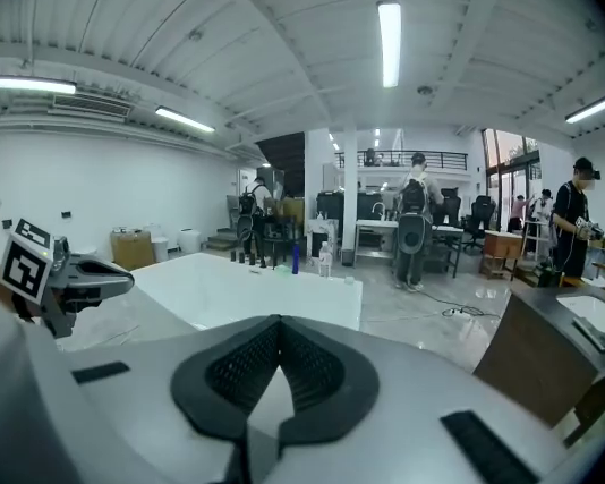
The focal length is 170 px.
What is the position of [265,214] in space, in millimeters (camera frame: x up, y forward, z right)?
(490, 2990, -658)

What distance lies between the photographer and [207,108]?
1.984 meters

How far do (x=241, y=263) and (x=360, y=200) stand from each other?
7.865ft

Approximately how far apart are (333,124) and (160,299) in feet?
11.373

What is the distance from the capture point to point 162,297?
108.4 centimetres

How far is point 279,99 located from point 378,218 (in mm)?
2490

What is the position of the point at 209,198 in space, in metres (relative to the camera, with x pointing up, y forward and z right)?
(1.074, 3.806, -2.321)

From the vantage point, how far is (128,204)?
2.140 m

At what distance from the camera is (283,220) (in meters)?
3.259

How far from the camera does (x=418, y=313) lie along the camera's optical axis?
148.2 cm

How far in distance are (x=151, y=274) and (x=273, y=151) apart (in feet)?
12.281

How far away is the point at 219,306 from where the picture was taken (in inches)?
53.62

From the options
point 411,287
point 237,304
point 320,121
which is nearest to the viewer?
point 237,304

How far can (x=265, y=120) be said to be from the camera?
2.866 meters

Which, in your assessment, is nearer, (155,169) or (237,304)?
(237,304)

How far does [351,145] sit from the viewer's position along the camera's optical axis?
2662 millimetres

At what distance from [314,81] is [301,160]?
204.0 centimetres

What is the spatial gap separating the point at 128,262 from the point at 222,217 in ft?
8.866

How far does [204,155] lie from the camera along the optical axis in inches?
132.97

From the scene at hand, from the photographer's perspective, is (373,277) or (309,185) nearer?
(373,277)

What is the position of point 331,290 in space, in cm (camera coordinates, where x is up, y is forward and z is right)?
(-28.2, 97.7, 16.9)

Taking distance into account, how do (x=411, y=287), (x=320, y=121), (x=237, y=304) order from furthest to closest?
(x=320, y=121), (x=411, y=287), (x=237, y=304)

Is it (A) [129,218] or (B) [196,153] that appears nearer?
(A) [129,218]
